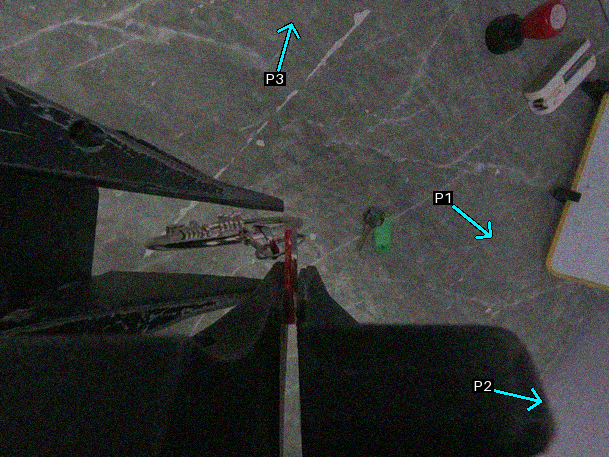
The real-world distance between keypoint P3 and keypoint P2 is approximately 14.9 inches.
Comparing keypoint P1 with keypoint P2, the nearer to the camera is keypoint P2.
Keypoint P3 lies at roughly 13.8 inches from the camera.
